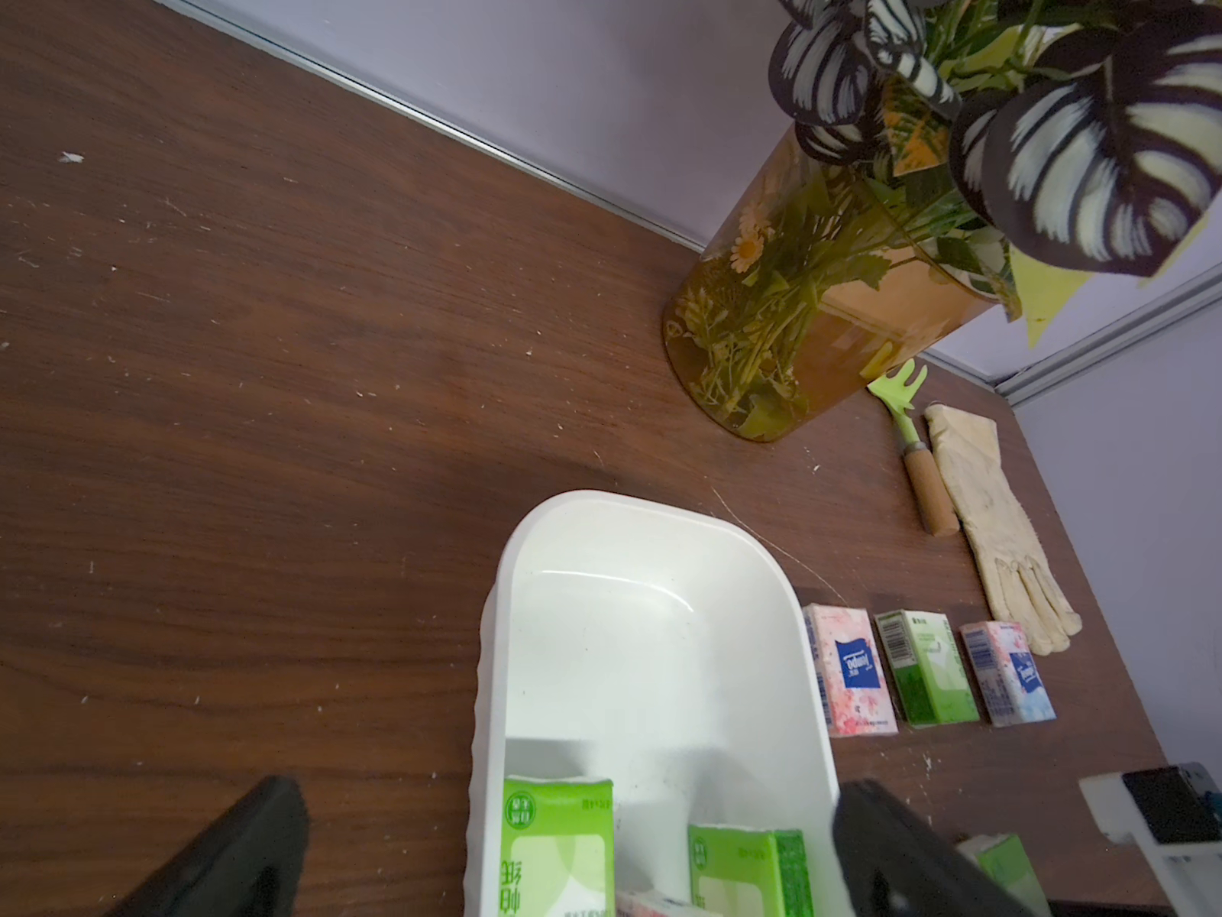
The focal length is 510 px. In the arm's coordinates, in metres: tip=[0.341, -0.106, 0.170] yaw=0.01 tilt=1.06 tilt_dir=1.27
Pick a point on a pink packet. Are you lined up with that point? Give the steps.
Pink packet: pixel (842, 641)
Going straight down, the gripper lands at: (408, 799)
Offset right in the image ≈ 0.255 m
Offset up in the image ≈ 0.083 m
Image right, in the arm's axes = (cos(yaw), sin(yaw)) = (cos(0.01), sin(0.01)) = (1.000, 0.010)
Image up, in the arm's axes = (-sin(yaw), cos(yaw)) = (-0.010, 1.000)
Move = offset right · image right + offset up · image up = 0.255 · (1.000, 0.010) + 0.083 · (-0.010, 1.000) = (0.254, 0.086) m
Goal = tip + move = (0.341, -0.106) + (0.254, 0.086) = (0.595, -0.020) m
Length of the move = √(0.254² + 0.086²) = 0.268 m
Lined up (within 0.02 m)? 0.268 ≥ 0.02, so no
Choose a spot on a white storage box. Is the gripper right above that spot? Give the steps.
White storage box: pixel (644, 657)
Going straight down, the gripper lands at: (408, 799)
Offset right in the image ≈ 0.117 m
Offset up in the image ≈ 0.065 m
Image right, in the arm's axes = (cos(yaw), sin(yaw)) = (cos(0.01), sin(0.01)) = (1.000, 0.010)
Image up, in the arm's axes = (-sin(yaw), cos(yaw)) = (-0.010, 1.000)
Move = offset right · image right + offset up · image up = 0.117 · (1.000, 0.010) + 0.065 · (-0.010, 1.000) = (0.116, 0.066) m
Goal = tip + move = (0.341, -0.106) + (0.116, 0.066) = (0.457, -0.040) m
Length of the move = √(0.116² + 0.066²) = 0.133 m
Lined up (within 0.02 m)? 0.133 ≥ 0.02, so no
